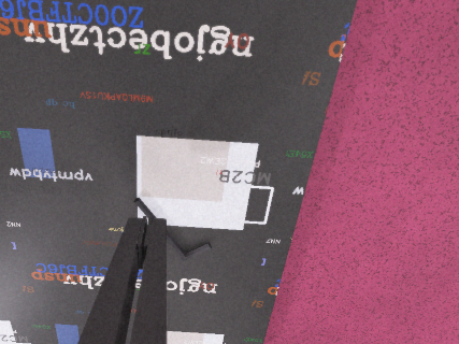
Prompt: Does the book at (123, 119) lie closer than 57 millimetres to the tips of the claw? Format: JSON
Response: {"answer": true}

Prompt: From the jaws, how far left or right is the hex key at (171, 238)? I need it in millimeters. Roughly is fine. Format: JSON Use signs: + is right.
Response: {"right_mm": 8}

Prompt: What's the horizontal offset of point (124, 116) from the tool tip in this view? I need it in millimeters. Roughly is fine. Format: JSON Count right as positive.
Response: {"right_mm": -9}

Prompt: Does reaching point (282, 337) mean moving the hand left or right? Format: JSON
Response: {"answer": "right"}

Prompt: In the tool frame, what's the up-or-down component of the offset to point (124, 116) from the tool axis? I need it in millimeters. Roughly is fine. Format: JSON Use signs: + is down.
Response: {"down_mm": -39}

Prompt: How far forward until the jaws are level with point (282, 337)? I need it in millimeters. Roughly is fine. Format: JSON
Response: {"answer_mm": 32}

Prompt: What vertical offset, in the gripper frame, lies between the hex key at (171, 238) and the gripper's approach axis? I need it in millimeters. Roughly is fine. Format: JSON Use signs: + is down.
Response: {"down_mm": 19}

